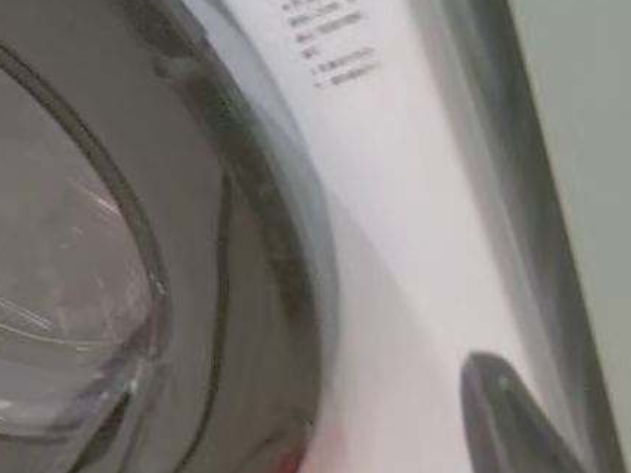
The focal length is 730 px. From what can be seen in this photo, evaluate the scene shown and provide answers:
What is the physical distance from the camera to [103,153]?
0.340 metres

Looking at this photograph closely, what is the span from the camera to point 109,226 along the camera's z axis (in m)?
0.433

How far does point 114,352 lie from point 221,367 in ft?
0.459

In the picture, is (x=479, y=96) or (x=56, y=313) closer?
(x=479, y=96)

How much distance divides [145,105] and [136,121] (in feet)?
0.034

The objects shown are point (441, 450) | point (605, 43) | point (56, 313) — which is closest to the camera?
point (605, 43)

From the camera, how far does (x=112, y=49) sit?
30.1 centimetres

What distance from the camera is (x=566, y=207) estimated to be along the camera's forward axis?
343 mm

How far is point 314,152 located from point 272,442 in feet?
0.515

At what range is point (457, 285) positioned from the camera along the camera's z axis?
35.8 centimetres

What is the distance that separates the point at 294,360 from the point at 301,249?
0.060 meters

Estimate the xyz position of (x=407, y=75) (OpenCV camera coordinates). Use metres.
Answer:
(0.038, -0.066, 0.311)

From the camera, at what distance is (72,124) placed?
338mm

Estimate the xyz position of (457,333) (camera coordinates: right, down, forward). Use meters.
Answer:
(0.074, 0.051, 0.373)

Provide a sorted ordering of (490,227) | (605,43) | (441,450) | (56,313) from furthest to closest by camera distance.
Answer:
(56,313) → (441,450) → (490,227) → (605,43)

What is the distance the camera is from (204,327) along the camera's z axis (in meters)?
0.366

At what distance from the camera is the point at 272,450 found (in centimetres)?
38.2

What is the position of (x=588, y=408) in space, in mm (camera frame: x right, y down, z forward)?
(155, 98, 401)

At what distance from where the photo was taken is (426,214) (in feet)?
1.121

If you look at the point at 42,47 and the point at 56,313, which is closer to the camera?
the point at 42,47

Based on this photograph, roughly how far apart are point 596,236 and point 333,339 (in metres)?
0.139

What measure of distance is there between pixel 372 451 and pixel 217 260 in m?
0.172

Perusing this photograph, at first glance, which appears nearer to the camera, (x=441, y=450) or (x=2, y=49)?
(x=2, y=49)
